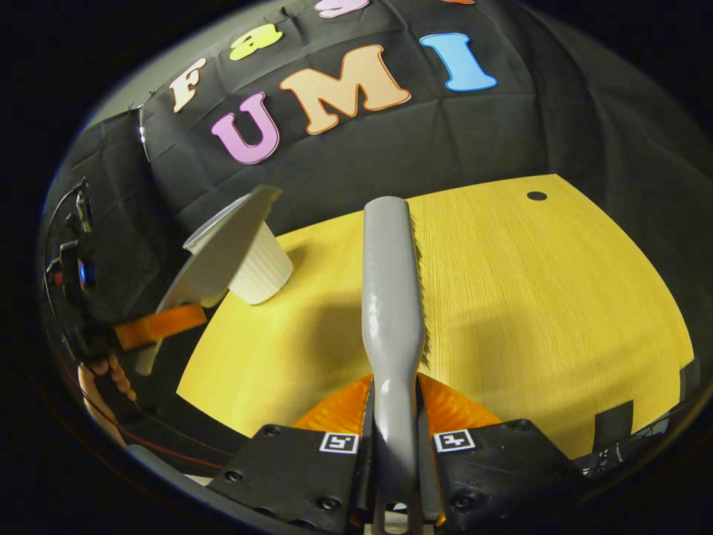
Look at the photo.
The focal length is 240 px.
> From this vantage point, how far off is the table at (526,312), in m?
0.235 meters
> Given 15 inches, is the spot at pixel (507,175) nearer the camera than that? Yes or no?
no
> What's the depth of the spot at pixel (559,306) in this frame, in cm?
21.5 centimeters
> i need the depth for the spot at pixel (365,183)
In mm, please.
695 millimeters
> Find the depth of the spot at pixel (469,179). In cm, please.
63.1 centimeters
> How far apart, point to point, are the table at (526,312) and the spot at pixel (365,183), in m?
0.610 meters
